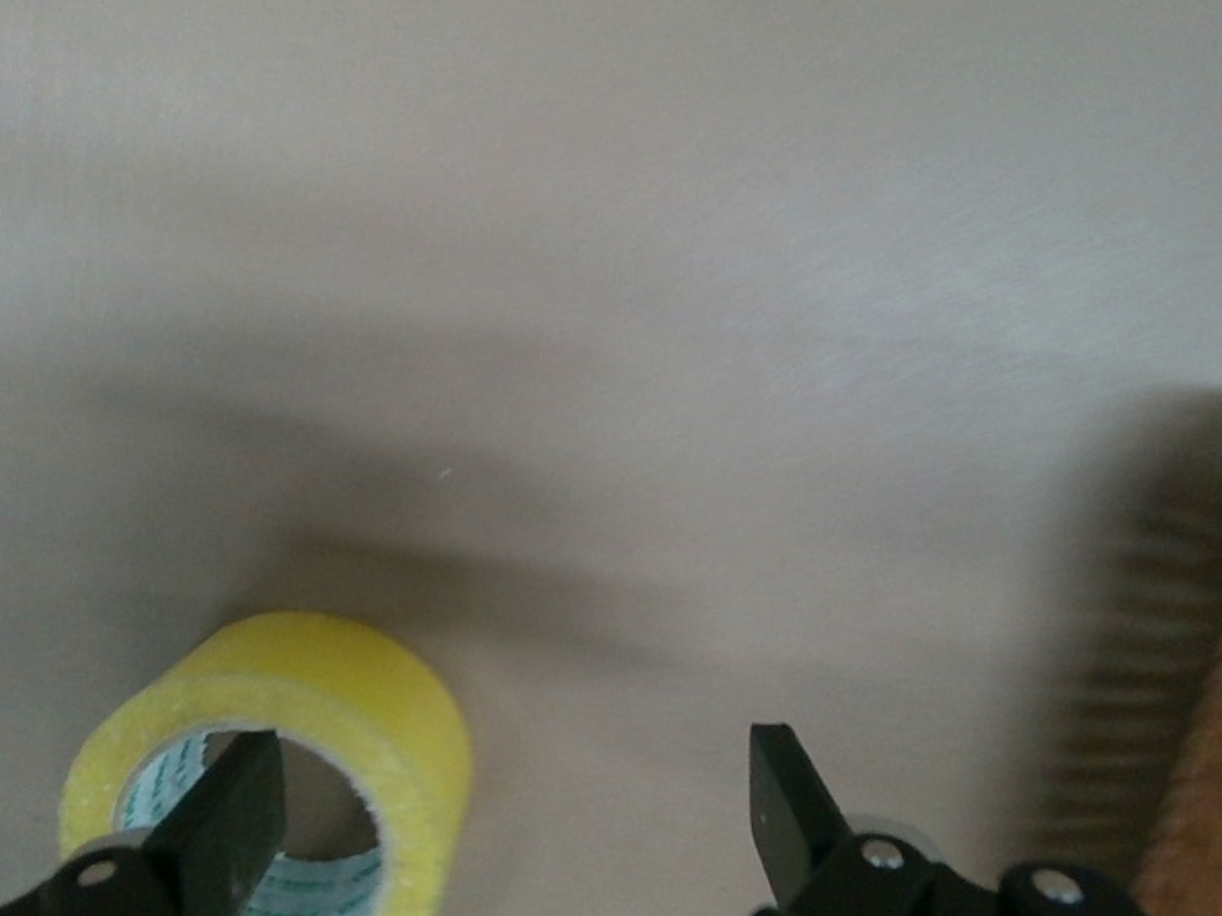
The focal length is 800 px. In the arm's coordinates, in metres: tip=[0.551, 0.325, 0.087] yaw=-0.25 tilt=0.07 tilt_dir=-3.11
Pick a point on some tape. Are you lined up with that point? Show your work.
Tape: at (315, 676)
Where the gripper would land: (551, 602)
Gap right in the image ≈ -0.063 m
Gap up in the image ≈ -0.009 m
Image right, in the arm's axes = (cos(yaw), sin(yaw)) = (cos(-0.25), sin(-0.25)) = (0.969, -0.247)
Image up, in the arm's axes = (-sin(yaw), cos(yaw)) = (0.247, 0.969)
Move = gap right · image right + gap up · image up = -0.063 · (0.969, -0.247) + (-0.009) · (0.247, 0.969) = (-0.063, 0.007) m
Goal = tip + move = (0.551, 0.325) + (-0.063, 0.007) = (0.488, 0.332) m
Distance to move = √((-0.063)² + 0.007²) = 0.063 m
Lined up (within 0.02 m)? 0.063 ≥ 0.02, so no
